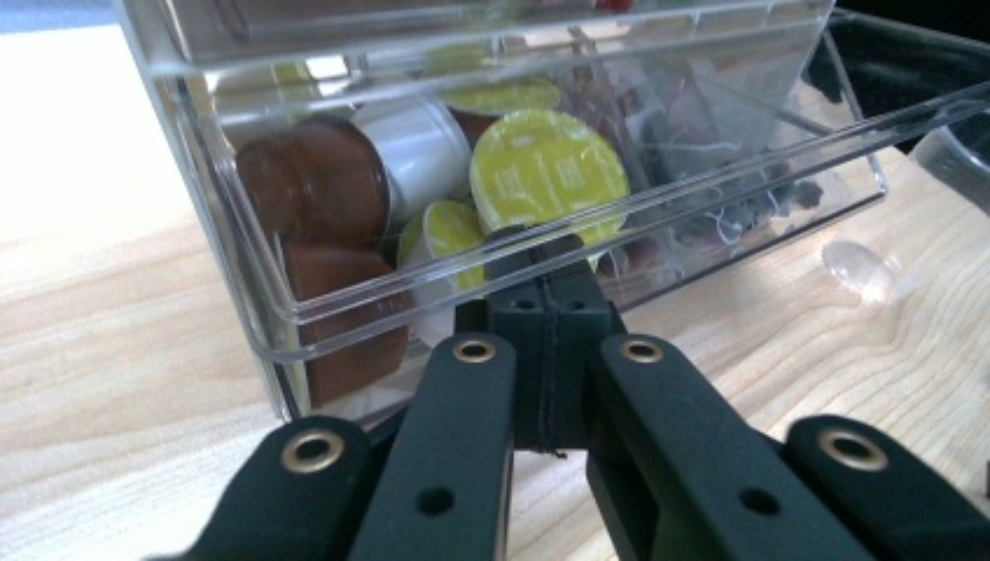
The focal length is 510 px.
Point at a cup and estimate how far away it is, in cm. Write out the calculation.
Pixel: (409, 127)
Endpoints: (384, 165), (463, 135)
Apparent size = sqrt((463 - 384)^2 + (165 - 135)^2) = 85 px
Real size ≈ 2.8 cm
Depth = focal length * real size / apparent size = 510 * 2.8 / 85 = 16.8 cm
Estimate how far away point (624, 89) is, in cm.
21.3
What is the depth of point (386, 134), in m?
0.17
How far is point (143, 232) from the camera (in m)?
0.23
